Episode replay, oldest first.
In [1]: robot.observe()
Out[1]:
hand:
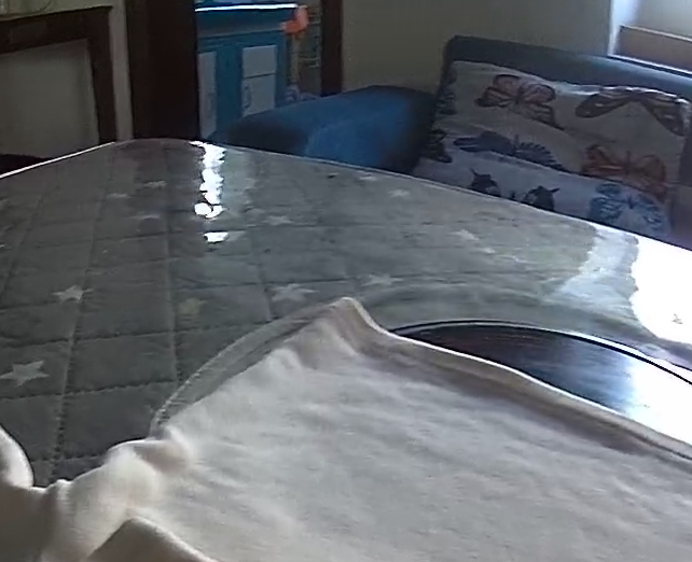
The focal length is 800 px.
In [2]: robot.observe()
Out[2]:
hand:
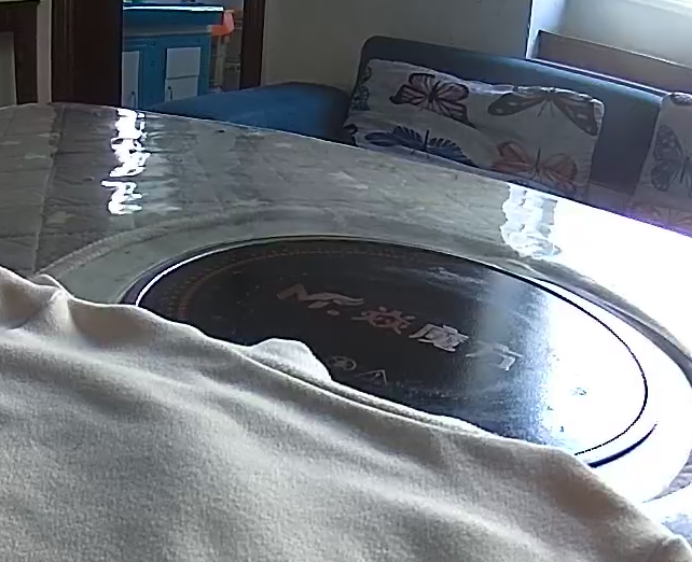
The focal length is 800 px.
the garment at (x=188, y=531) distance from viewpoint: 163 millimeters
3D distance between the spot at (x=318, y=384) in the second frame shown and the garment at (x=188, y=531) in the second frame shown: 85 millimeters
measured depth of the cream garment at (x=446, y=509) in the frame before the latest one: 288 millimeters
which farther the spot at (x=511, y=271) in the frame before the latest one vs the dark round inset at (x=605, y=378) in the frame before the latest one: the spot at (x=511, y=271) in the frame before the latest one
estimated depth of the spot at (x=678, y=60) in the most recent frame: 2368 millimeters
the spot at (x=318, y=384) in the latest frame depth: 241 millimeters
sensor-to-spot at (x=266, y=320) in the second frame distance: 349 millimeters
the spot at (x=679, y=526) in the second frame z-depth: 234 millimeters
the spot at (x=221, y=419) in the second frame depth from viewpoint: 211 millimeters
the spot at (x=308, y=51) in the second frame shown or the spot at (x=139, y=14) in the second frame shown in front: the spot at (x=308, y=51) in the second frame shown
